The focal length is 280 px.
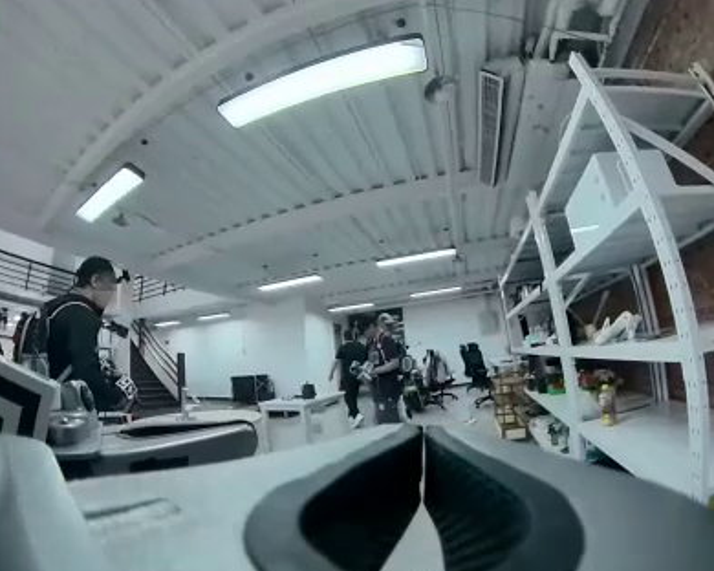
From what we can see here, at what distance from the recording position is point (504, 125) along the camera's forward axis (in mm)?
1664

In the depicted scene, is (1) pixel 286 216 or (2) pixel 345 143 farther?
(1) pixel 286 216

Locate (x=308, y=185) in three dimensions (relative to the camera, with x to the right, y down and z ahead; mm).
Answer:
(-532, -1041, 2852)

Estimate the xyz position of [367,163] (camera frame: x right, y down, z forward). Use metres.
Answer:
(0.066, -1.174, 2.544)

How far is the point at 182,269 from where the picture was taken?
4691 millimetres

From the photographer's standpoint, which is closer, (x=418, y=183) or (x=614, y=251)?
(x=614, y=251)

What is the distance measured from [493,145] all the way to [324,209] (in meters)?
1.952

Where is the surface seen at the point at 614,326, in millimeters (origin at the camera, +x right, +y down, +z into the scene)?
(964, 164, 748)

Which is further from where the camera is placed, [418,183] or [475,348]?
[475,348]

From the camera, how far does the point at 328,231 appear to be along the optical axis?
12.728 feet

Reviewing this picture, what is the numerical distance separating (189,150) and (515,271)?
10.822 feet

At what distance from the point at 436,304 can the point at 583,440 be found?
15.405ft

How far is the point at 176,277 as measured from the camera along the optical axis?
465.3cm

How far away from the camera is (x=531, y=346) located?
1918 mm

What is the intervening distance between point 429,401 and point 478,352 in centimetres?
154.2

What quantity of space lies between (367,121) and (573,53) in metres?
1.679

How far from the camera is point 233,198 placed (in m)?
2.974

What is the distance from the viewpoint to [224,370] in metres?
5.783

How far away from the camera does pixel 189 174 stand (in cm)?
249.5

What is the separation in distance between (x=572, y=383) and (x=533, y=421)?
1.536 m

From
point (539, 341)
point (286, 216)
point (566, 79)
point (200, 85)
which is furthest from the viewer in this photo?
point (286, 216)

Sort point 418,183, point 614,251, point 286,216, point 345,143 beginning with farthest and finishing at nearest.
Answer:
point 286,216 → point 418,183 → point 345,143 → point 614,251

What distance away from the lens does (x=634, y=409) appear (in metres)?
0.931
